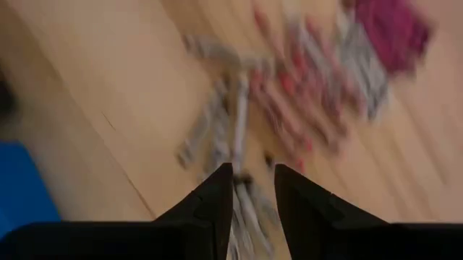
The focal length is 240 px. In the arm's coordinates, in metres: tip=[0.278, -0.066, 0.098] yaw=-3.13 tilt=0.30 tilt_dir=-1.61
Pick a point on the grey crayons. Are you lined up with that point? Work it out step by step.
Grey crayons: at (225, 137)
Going straight down, the gripper lands at: (241, 144)
Error right in the picture ≈ -0.016 m
Error up in the picture ≈ 0.006 m
Picture right, in the arm's axes = (cos(yaw), sin(yaw)) = (cos(-3.13), sin(-3.13)) = (-1.000, -0.012)
Picture up, in the arm's axes = (-sin(yaw), cos(yaw)) = (0.012, -1.000)
Move = error right × picture right + error up × picture up = -0.016 × (-1.000, -0.012) + 0.006 × (0.012, -1.000) = (0.016, -0.006) m
Target = tip + move = (0.278, -0.066) + (0.016, -0.006) = (0.294, -0.072) m
Length of the move = √(0.016² + (-0.006)²) = 0.017 m
Lined up (within 0.02 m)? 0.017 < 0.02, so yes
